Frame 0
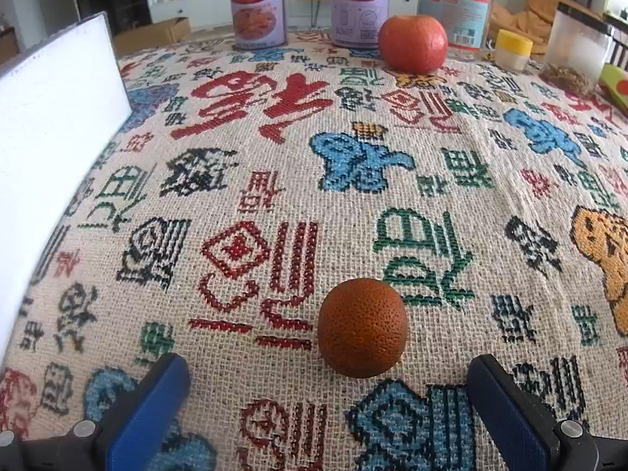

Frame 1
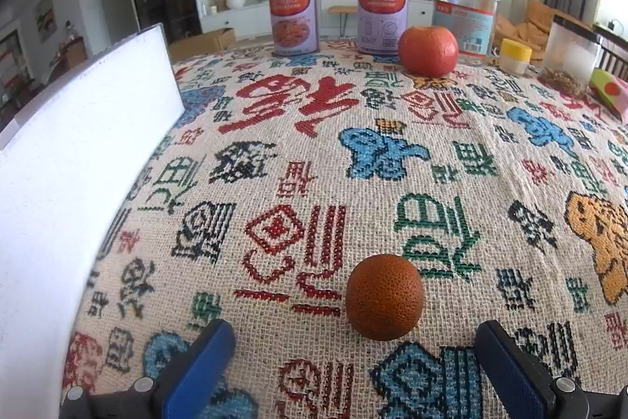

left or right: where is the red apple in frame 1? right
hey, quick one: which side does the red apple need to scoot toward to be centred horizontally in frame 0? left
